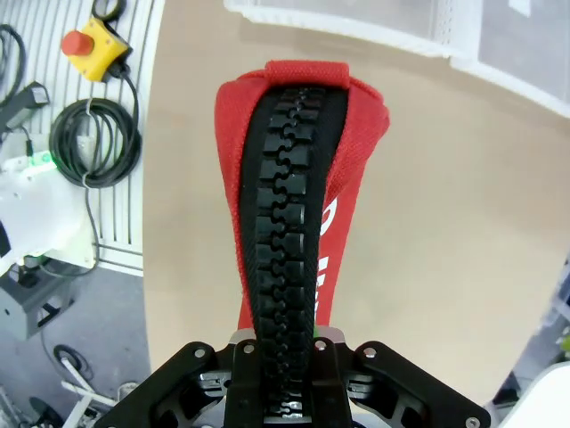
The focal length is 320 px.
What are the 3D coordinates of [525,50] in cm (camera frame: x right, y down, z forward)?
(28.5, -20.1, 26.9)

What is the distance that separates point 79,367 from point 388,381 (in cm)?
221.7

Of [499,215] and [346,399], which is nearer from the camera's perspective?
[346,399]

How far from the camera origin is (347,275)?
14.50 inches

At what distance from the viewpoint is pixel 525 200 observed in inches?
12.94

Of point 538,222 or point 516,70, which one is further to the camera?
point 538,222

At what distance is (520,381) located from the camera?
5.293ft

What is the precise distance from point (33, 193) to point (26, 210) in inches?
1.32

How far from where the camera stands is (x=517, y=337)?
0.394 meters

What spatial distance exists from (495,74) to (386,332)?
328mm

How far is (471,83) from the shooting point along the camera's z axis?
0.959ft

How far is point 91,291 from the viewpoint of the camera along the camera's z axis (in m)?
1.411

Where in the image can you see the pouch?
[337, 237]

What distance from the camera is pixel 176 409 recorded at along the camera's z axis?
0.086m

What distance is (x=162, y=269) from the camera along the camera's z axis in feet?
1.237

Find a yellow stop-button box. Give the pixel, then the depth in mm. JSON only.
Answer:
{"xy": [93, 40], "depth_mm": 357}

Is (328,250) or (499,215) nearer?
(328,250)

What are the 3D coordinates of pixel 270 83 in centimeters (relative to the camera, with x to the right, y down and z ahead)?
(-0.5, -4.3, 9.7)

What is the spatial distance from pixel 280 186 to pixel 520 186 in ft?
1.255
